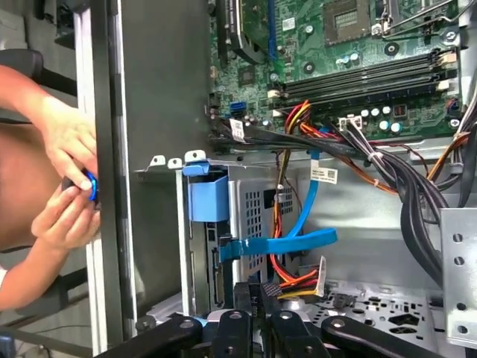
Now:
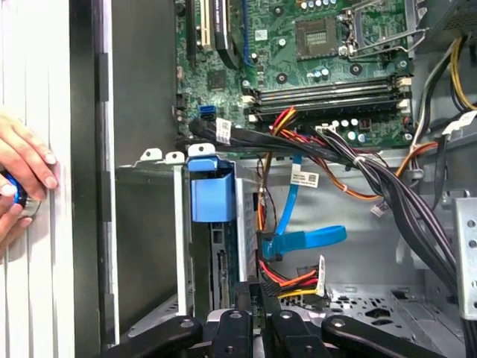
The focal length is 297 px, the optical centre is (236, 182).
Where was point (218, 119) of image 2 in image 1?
[232, 120]
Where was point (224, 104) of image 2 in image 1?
[254, 100]
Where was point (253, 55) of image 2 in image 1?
[279, 47]
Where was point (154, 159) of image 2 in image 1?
[161, 164]
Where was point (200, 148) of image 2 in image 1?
[194, 154]
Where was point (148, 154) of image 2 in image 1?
[156, 160]
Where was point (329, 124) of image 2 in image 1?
[356, 114]
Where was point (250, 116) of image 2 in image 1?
[273, 111]
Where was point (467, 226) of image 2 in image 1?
[453, 240]
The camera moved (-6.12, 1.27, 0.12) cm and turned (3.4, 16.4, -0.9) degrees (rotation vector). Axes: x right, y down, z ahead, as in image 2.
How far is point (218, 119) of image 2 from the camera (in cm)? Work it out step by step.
Match in image 1: (232, 120)
Lens distortion: small
Without the rotation = (232, 120) rotated by (-3.4, -16.4, 0.9) degrees = (146, 135)
Parallax in x = 146 - 218 = -72 px
Pixels from centre = 146 - 236 = -90 px
Depth = (focal length · move right - pixels from centre · move ahead) / parallax = (297 · (-6.12) - (-90) · 0.12) / (-72) = (-1817.64 - (-10.8)) / (-72) = -1806.84 / (-72) = 25.1 cm
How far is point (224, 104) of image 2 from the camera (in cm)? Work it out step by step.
Match in image 1: (254, 100)
Lens distortion: small
Without the rotation = (254, 100) rotated by (-3.4, -16.4, 0.9) degrees = (169, 117)
Parallax in x = 169 - 224 = -55 px
Pixels from centre = 169 - 236 = -67 px
Depth = (focal length · move right - pixels from centre · move ahead) / parallax = (297 · (-6.12) - (-67) · 0.12) / (-55) = (-1817.64 - (-8.04)) / (-55) = -1809.6 / (-55) = 32.9 cm
